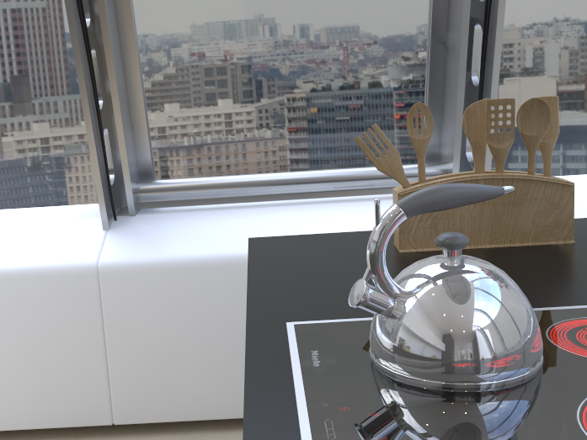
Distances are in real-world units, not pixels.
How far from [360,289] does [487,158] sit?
1788 mm

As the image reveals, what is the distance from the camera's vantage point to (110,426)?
2.68m

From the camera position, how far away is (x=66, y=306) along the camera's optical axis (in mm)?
2484

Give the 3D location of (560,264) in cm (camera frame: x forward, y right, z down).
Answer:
(141, 49, 8)

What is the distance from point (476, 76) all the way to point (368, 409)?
6.81ft

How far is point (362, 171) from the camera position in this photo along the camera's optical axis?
2.81 meters

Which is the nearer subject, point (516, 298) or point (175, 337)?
point (516, 298)

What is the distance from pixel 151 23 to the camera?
2.62 metres

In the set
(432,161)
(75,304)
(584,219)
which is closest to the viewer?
(584,219)

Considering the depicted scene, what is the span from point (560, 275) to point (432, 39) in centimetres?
154

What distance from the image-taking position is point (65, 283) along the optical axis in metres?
2.47

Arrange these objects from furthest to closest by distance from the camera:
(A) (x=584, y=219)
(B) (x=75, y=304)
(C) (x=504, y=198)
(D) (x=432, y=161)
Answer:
(D) (x=432, y=161), (B) (x=75, y=304), (A) (x=584, y=219), (C) (x=504, y=198)

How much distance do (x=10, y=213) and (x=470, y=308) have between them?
7.93 ft

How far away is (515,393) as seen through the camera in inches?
35.0

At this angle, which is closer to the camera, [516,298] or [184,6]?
[516,298]

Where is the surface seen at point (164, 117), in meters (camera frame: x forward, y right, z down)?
(2.79, -0.49, -0.39)

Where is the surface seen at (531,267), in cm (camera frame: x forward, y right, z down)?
(139, 43, 9)

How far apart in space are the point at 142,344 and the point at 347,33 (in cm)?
131

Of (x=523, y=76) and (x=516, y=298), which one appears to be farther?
(x=523, y=76)

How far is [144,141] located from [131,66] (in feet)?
0.97

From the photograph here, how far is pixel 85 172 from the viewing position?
287cm

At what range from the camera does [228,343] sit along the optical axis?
2.54 meters

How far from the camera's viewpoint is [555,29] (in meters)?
2.73
